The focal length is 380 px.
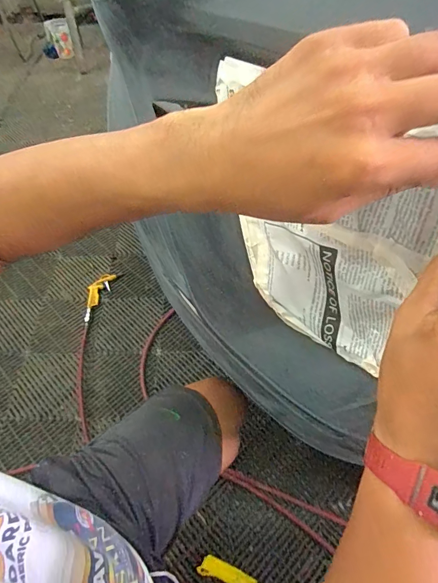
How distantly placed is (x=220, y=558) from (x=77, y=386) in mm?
568

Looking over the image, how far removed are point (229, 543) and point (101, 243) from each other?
1047mm

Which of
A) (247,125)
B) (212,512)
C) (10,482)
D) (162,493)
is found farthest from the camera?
(212,512)

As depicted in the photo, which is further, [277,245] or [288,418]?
[288,418]

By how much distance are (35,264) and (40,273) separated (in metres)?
0.045

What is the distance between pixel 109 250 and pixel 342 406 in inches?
44.64

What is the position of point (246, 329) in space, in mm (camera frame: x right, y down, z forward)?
(36, 50, 501)

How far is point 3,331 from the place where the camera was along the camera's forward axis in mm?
1161

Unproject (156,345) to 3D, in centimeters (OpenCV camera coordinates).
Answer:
(-19.2, 16.4, 113.9)

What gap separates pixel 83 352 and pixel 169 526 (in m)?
0.658

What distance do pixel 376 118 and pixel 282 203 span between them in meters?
0.061

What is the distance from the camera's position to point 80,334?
1.164 meters

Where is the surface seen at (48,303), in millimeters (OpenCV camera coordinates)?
(-571, 42, 1234)

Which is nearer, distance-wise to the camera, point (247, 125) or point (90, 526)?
point (247, 125)

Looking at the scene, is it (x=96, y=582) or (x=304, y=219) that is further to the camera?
(x=96, y=582)

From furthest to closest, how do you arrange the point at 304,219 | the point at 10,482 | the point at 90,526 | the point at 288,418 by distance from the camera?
the point at 288,418 > the point at 90,526 > the point at 10,482 > the point at 304,219

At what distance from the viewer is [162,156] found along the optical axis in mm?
232

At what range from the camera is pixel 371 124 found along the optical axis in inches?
7.05

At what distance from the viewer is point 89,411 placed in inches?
40.04

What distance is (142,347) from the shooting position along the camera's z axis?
1.141 m

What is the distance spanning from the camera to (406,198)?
0.889ft

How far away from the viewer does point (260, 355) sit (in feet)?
1.609

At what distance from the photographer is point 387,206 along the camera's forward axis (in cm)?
29.0
